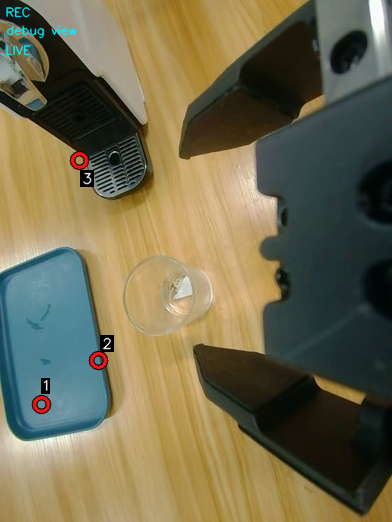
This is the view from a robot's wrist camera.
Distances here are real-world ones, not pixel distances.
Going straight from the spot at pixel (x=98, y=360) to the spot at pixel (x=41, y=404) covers 11.5 cm.
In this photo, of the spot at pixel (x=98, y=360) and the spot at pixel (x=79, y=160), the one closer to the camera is the spot at pixel (x=98, y=360).
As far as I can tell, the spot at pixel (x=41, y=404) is 32.5 cm from the camera.
